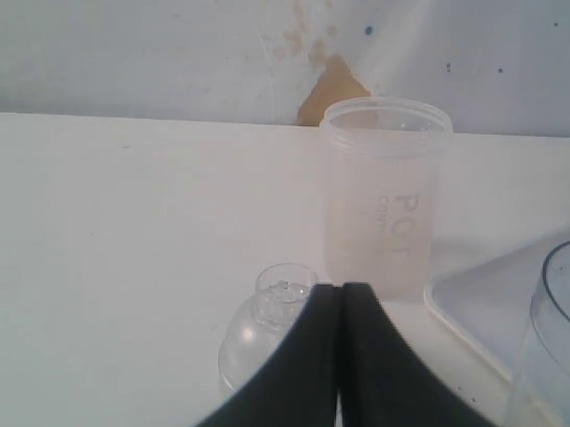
The frosted cup @ (386,145) lies roughly 0.24 m from the fingertips.
